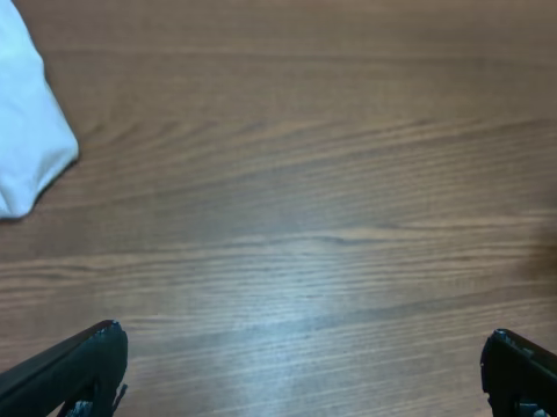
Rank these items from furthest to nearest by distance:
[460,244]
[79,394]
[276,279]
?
[460,244]
[276,279]
[79,394]

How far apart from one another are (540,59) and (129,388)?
61.0 centimetres

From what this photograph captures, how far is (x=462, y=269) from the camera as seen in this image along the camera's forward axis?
33.0 centimetres

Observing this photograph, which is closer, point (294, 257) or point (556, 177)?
point (294, 257)

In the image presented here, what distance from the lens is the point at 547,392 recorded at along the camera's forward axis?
0.067 meters

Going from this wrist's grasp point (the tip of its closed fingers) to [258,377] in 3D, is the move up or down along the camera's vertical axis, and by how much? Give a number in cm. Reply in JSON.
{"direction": "down", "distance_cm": 8.6}

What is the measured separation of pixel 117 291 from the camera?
283 millimetres

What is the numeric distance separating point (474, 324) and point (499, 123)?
0.813ft

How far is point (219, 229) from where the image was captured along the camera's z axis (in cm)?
31.5

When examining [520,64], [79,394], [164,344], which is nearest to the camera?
[79,394]

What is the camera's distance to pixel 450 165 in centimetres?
38.2

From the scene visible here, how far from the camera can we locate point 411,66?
1.446ft

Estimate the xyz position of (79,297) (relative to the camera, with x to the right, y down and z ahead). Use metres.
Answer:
(-0.141, 0.063, 0.277)

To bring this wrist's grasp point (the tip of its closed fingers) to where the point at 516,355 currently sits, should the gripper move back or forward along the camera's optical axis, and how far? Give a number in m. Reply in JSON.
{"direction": "back", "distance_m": 0.018}

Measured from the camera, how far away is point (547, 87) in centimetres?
46.6

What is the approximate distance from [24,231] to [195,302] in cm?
13.7

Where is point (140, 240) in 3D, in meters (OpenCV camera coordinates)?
(-0.106, 0.025, 0.302)

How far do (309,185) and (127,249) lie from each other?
16.0cm

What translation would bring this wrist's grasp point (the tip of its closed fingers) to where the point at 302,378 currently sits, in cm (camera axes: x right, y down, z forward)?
(1.1, 9.0, 17.8)

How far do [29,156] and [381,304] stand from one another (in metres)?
0.296

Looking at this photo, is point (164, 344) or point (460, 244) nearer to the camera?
point (164, 344)

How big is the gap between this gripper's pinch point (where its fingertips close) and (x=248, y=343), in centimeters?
19.7

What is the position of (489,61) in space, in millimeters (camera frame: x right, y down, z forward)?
(275, -192, 469)

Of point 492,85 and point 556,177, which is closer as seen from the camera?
point 556,177

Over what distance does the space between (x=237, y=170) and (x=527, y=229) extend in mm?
294

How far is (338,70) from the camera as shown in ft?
1.374

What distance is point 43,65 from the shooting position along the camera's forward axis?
0.362 metres
